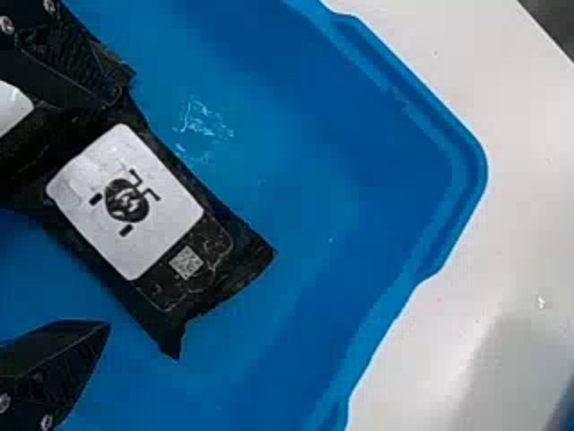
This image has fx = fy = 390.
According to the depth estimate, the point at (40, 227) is 20.8 centimeters from the camera.
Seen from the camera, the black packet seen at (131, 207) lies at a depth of 20.8 centimeters.
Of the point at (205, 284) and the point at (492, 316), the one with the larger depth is the point at (492, 316).
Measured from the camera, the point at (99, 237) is 20.3 centimeters away.
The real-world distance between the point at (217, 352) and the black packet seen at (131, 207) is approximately 10.7 centimeters.
